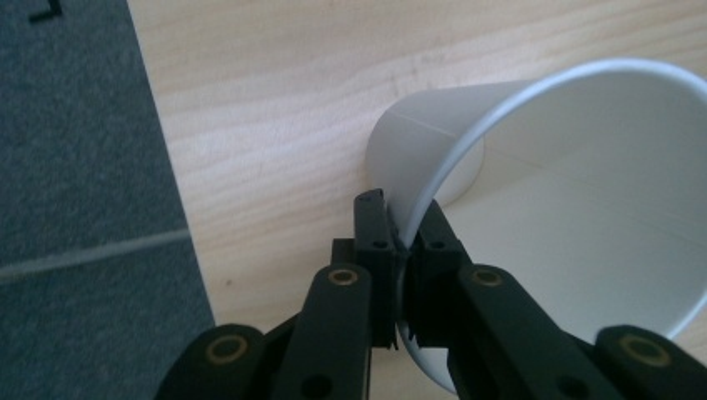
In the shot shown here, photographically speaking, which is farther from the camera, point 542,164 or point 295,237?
point 295,237

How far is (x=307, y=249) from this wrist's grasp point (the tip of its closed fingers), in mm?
97

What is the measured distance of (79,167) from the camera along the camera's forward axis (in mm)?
875

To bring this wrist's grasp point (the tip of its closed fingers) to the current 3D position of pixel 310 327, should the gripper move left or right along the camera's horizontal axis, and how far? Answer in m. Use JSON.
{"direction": "left", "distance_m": 0.017}

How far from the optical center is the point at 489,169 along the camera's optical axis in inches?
7.82

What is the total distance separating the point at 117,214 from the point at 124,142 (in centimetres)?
17.7

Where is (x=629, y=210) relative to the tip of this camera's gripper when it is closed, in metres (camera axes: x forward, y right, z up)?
(0.018, 0.091, 0.004)

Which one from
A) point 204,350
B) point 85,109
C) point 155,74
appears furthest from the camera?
point 85,109

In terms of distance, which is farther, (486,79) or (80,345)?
(80,345)

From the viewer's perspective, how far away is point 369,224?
0.09 m

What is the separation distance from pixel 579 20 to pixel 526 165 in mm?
101

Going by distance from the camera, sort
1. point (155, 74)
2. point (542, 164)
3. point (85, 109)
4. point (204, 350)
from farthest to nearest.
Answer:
point (85, 109) → point (155, 74) → point (542, 164) → point (204, 350)

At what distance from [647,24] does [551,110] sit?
0.410 feet

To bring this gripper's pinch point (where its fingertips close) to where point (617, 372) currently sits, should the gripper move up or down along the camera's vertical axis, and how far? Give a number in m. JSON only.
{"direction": "down", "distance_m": 0.019}

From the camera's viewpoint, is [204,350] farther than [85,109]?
No

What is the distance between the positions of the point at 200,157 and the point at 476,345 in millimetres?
175

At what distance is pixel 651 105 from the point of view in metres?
0.10

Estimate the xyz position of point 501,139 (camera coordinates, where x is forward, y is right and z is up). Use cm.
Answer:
(18.9, 7.7, 3.2)

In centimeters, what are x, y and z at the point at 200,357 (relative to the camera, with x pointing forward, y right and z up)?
(5.7, -2.4, -2.5)

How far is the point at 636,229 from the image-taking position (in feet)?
0.42

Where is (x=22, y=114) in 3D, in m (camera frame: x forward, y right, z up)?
(0.860, -0.793, 0.206)

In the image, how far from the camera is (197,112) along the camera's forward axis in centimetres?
19.6

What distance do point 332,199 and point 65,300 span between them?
1.02 metres

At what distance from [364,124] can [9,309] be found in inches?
45.08

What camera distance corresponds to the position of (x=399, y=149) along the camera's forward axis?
0.12 m

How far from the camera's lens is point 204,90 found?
19.6 centimetres

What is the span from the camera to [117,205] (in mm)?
887
